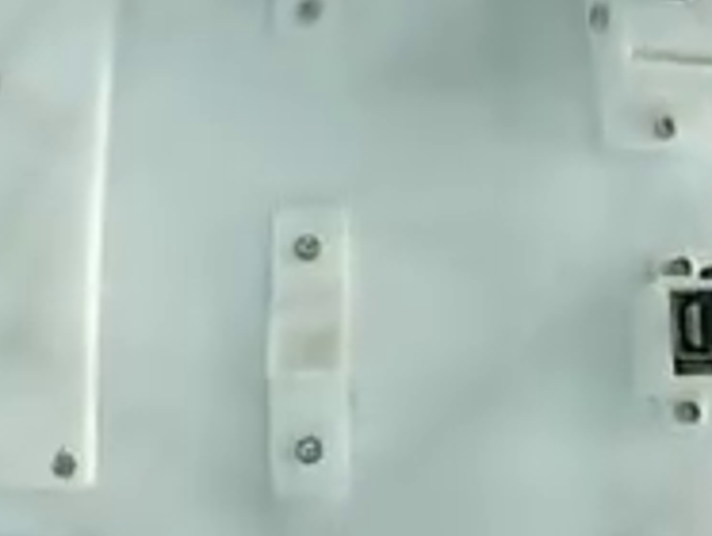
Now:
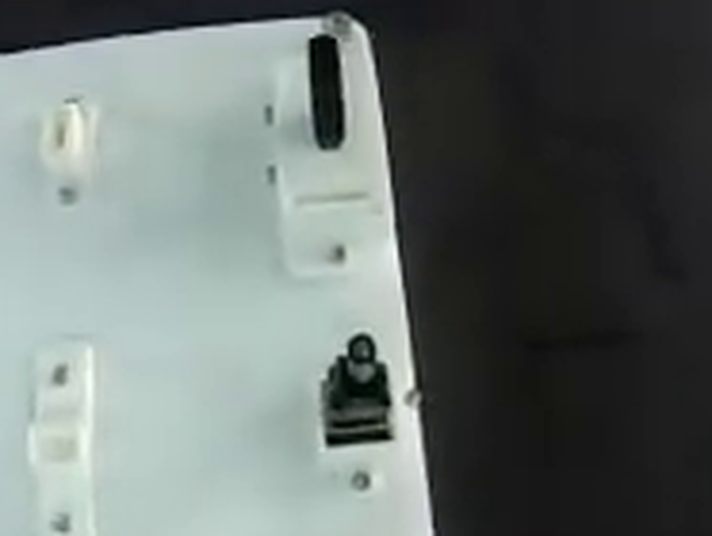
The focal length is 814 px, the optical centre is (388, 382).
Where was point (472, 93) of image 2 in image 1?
out of view
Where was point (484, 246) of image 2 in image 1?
out of view
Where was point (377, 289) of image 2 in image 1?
[710, 175]
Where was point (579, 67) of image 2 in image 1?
out of view
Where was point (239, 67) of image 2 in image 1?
out of view
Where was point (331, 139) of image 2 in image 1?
out of view
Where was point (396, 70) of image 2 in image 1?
out of view
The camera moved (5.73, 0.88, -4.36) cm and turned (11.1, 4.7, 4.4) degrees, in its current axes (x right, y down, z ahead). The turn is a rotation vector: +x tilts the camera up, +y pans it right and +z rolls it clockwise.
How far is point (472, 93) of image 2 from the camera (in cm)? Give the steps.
Same point in image 1: out of view, so can't triangulate
Estimated depth ≈ 25.0 cm
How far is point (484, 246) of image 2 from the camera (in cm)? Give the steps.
Same point in image 1: out of view, so can't triangulate
Estimated depth ≈ 23.5 cm
